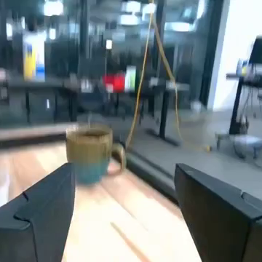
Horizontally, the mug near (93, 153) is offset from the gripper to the left.
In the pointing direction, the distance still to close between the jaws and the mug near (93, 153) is 33 centimeters.
